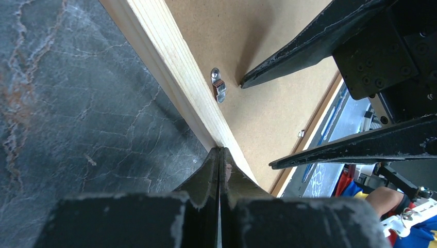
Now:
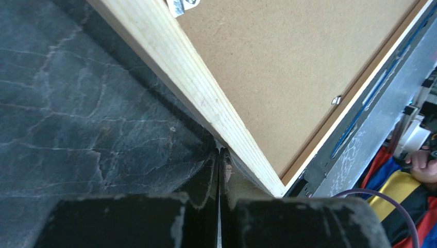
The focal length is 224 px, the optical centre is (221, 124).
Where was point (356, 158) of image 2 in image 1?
[323, 182]
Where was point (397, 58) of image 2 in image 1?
[341, 97]
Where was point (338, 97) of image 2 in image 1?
[302, 131]
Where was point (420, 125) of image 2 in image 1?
hidden
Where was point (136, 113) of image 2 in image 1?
[176, 150]
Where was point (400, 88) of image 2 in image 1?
[348, 119]
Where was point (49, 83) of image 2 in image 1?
[135, 133]
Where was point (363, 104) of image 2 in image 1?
[321, 135]
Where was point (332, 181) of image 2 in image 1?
hidden
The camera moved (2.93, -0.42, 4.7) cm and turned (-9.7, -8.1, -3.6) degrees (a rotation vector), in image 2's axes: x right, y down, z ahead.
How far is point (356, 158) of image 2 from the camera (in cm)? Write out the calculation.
Match in image 1: (323, 182)
Lens distortion: small
Corrected for the turn = (323, 182) rotated by (9.7, 8.1, 3.6) degrees = (357, 153)
Parallax in y = 153 - 158 = -5 px, too small to triangulate
Depth by eye: about 53.7 cm
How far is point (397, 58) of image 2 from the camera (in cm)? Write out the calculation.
Match in image 1: (341, 97)
Lens distortion: small
Corrected for the turn = (341, 97) rotated by (9.7, 8.1, 3.6) degrees = (394, 63)
Parallax in y = 63 - 58 = 5 px, too small to triangulate
Depth by eye: about 36.1 cm
